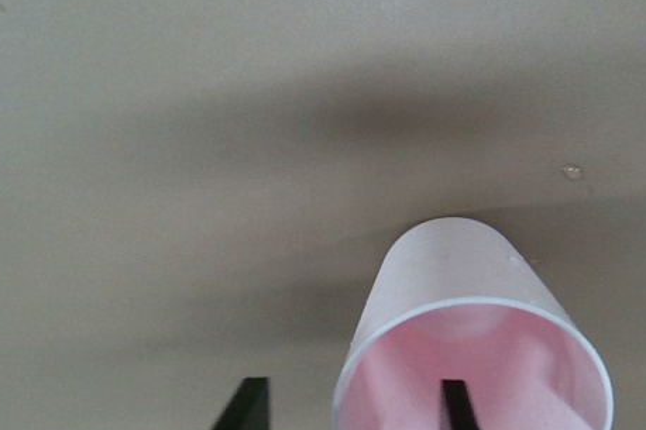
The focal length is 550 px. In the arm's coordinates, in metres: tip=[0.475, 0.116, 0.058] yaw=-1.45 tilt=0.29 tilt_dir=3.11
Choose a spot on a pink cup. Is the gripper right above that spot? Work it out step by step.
Pink cup: pixel (476, 281)
Going straight down, the gripper lands at: (353, 408)
Offset right in the picture ≈ 0.035 m
Offset up in the picture ≈ 0.045 m
Picture right, in the arm's axes = (cos(yaw), sin(yaw)) = (cos(-1.45), sin(-1.45)) = (0.121, -0.993)
Picture up, in the arm's axes = (-sin(yaw), cos(yaw)) = (0.993, 0.121)
Move = offset right × picture right + offset up × picture up = 0.035 × (0.121, -0.993) + 0.045 × (0.993, 0.121) = (0.049, -0.029) m
New position = tip + move = (0.475, 0.116) + (0.049, -0.029) = (0.524, 0.087) m
Length of the move = √(0.049² + (-0.029)²) = 0.057 m
Lined up (within 0.02 m)? 0.057 ≥ 0.02, so no
